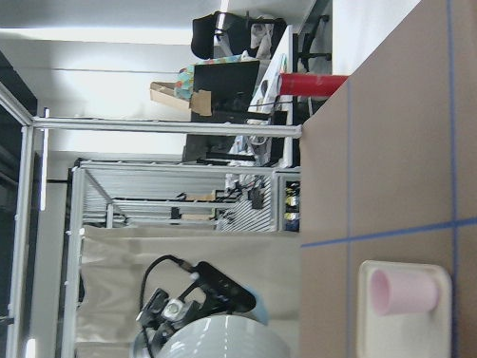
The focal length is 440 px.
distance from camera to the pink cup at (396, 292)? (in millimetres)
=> 677 mm.
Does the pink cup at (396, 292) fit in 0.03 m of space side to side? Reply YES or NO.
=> NO.
